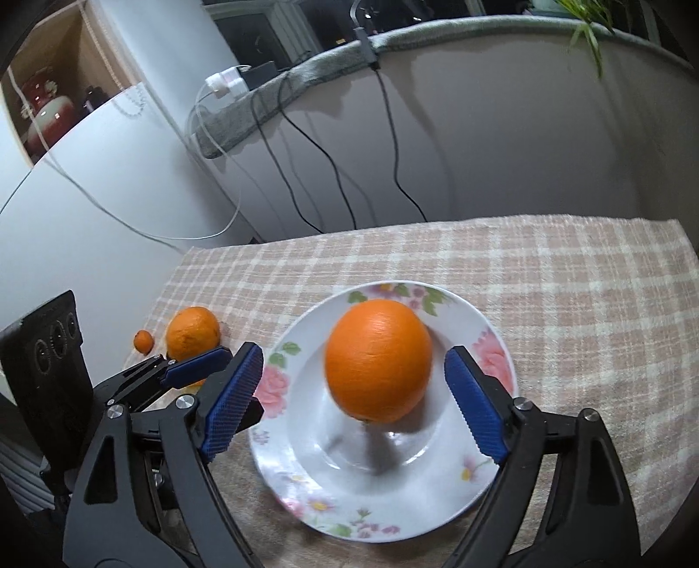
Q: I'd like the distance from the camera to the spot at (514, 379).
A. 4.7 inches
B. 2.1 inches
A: A. 4.7 inches
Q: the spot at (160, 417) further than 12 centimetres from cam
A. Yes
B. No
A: B. No
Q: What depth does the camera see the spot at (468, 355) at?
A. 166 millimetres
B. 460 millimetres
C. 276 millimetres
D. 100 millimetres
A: D. 100 millimetres
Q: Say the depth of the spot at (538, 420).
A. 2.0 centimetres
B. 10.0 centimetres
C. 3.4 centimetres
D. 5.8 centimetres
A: D. 5.8 centimetres
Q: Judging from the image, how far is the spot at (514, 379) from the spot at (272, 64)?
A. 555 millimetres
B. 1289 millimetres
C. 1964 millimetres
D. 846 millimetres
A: A. 555 millimetres
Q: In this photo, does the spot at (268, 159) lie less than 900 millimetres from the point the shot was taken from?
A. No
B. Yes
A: B. Yes
